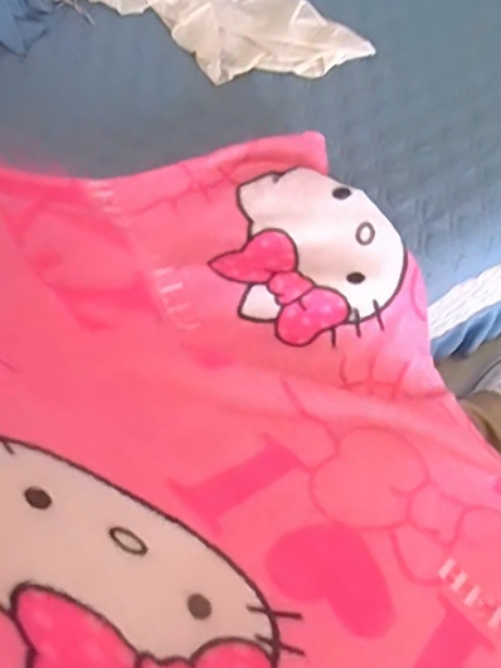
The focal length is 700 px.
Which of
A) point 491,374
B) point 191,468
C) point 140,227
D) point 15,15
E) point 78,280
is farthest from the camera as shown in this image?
point 491,374

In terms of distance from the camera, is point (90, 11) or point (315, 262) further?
point (90, 11)

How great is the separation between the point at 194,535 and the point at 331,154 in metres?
0.54

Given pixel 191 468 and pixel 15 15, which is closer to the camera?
pixel 191 468

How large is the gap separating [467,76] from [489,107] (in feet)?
0.20

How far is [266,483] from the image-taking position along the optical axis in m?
0.56

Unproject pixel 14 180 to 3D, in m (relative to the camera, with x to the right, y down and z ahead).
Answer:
(-0.234, -0.152, 0.679)

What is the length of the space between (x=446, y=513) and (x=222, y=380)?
0.23 m

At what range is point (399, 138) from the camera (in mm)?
889

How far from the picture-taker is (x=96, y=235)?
71.4 centimetres

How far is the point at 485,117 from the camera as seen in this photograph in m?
0.89

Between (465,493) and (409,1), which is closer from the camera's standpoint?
(465,493)

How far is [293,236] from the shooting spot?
79.2 centimetres

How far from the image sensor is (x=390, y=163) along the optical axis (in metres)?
0.87

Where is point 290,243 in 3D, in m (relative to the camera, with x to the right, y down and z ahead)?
(0.045, -0.103, 0.792)

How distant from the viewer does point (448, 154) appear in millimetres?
873

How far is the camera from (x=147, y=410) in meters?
0.55

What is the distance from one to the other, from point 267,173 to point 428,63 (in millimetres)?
325

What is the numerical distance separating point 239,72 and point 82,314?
0.49 metres

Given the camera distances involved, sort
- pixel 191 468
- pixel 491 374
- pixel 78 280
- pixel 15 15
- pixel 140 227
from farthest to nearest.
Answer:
pixel 491 374
pixel 15 15
pixel 140 227
pixel 78 280
pixel 191 468

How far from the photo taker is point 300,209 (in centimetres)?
78.9

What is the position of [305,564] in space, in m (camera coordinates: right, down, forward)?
(0.038, 0.161, 0.514)

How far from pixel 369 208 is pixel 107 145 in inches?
14.32
